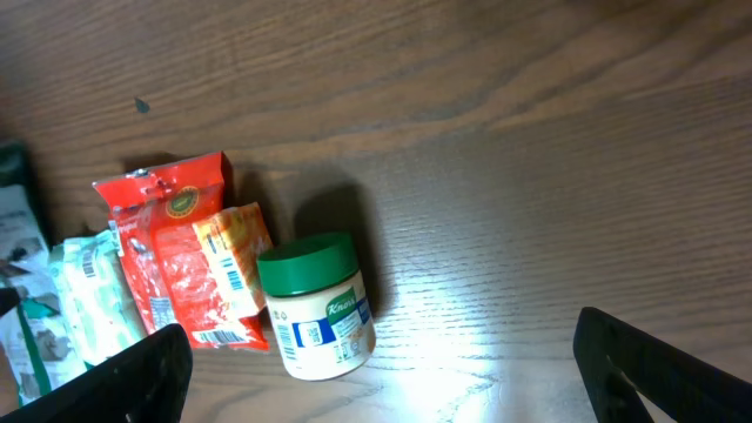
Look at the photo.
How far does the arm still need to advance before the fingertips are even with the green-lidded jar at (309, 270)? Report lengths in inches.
Around 4.9 inches.
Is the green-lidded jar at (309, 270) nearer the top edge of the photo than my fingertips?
Yes.
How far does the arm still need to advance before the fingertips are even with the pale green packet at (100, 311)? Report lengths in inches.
Around 7.9 inches.
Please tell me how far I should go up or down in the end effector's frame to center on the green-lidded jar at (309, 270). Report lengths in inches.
Down: 2.3 inches.
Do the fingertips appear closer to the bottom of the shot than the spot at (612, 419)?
No.
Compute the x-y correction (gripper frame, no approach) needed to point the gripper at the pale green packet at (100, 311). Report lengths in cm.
Left: 24.8 centimeters, down: 15.5 centimeters.
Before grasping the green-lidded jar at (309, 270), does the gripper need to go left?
Yes.
